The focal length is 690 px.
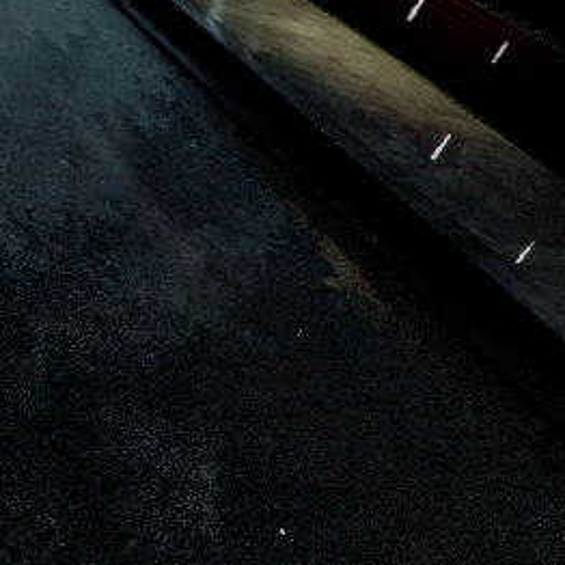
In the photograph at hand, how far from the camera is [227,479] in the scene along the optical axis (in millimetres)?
2816

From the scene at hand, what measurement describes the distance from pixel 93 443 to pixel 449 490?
166 centimetres

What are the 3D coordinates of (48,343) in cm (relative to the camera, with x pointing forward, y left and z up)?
(323, 107, -31)

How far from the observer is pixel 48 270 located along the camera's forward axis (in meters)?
3.72

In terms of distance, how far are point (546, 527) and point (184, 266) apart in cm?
247

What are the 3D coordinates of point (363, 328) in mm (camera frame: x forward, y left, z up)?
(4196, -496, -306)

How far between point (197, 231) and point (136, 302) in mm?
986

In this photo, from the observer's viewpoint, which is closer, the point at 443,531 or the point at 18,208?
the point at 443,531

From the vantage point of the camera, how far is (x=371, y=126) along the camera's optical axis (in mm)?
6753

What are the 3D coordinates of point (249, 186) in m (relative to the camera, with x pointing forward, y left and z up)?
(5.43, 0.24, 0.66)

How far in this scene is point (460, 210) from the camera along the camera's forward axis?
18.6 feet

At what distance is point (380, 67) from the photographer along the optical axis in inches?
347

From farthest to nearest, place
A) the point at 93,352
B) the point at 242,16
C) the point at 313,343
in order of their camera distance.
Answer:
the point at 242,16
the point at 313,343
the point at 93,352

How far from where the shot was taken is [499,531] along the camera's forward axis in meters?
3.02

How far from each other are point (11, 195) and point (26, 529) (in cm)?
242

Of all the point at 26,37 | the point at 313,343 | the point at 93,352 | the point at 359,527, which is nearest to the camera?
the point at 359,527

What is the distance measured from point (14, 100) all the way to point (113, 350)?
281 cm

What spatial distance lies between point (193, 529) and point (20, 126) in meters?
3.48

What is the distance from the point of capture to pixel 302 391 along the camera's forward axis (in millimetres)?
3493

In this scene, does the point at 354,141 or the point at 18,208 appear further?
the point at 354,141

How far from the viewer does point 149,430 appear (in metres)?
2.94

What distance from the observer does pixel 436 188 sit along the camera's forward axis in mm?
5901

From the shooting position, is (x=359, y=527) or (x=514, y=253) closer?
(x=359, y=527)
